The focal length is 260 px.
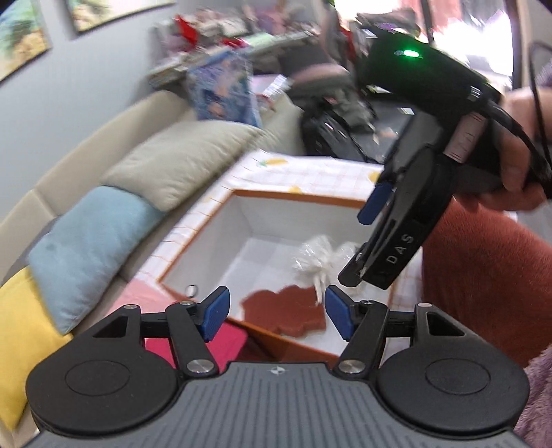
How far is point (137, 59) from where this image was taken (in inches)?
45.23

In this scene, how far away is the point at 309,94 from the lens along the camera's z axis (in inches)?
56.32

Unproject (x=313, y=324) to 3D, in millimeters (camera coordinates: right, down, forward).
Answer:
(45, 118, 309)

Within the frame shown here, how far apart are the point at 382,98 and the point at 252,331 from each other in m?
2.114

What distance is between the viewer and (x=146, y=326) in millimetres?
85

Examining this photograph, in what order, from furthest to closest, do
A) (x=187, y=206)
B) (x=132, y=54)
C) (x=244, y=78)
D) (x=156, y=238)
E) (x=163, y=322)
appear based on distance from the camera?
(x=132, y=54)
(x=244, y=78)
(x=187, y=206)
(x=156, y=238)
(x=163, y=322)

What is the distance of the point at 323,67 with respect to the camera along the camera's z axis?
145.3cm

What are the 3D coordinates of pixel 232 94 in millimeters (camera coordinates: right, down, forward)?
(-171, -512, 862)

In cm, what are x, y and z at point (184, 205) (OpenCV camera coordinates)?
(-25.7, -7.0, 68.1)

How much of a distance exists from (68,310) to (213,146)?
0.587 m

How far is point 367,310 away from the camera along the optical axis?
0.095 meters

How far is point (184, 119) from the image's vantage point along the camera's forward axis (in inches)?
49.38

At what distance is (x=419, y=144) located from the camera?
0.136 m

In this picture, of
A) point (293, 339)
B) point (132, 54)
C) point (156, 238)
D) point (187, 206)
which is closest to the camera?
point (293, 339)

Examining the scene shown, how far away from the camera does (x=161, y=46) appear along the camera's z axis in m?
1.251

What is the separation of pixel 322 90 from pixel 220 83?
79.7 centimetres

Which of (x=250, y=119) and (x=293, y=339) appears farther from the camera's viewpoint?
(x=250, y=119)

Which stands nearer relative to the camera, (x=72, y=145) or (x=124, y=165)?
(x=124, y=165)

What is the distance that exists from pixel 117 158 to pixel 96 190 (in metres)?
0.471

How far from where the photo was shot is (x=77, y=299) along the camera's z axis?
0.436 metres

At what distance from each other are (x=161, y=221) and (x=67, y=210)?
66.3cm

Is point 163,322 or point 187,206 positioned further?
point 187,206

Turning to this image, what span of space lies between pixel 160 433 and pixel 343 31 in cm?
172.2
